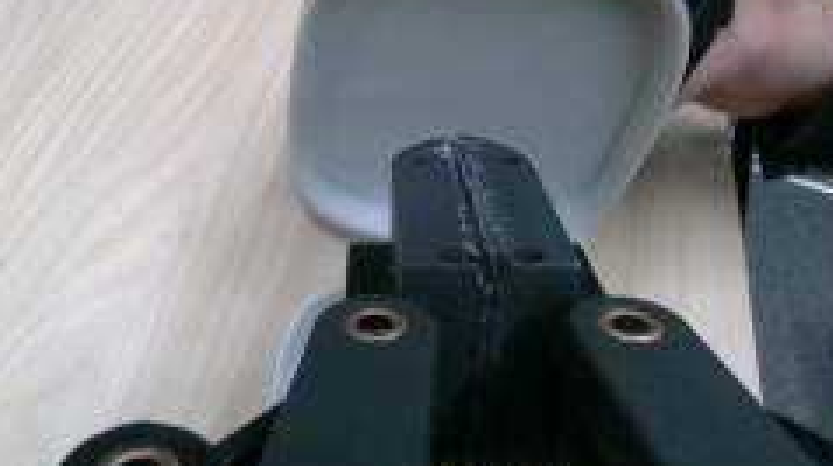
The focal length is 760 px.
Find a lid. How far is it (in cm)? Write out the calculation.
Location: (495, 22)
Edge pixels: (295, 71), (680, 71)
Span in pixels = 680 − 295 = 385 px
Real span ≈ 7.3 cm
Depth = focal length × real span / span in pixels = 760 × 7.3 / 385 = 14.4 cm
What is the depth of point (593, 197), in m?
0.172
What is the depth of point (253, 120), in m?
0.343
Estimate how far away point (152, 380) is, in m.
0.251
